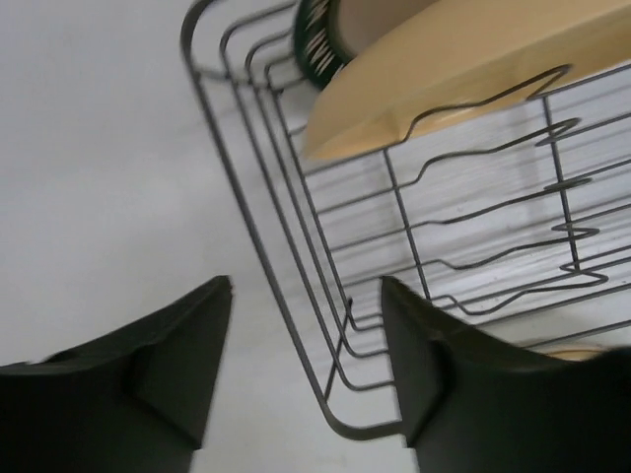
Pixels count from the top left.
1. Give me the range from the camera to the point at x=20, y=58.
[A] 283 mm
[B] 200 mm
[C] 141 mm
A
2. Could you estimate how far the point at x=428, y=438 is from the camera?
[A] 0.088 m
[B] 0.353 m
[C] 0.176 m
A
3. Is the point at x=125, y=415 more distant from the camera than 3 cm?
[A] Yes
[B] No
A
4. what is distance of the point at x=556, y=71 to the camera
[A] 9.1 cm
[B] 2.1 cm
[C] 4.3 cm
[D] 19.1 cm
D
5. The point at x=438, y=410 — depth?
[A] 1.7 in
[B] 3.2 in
B
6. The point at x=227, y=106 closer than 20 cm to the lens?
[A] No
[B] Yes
A
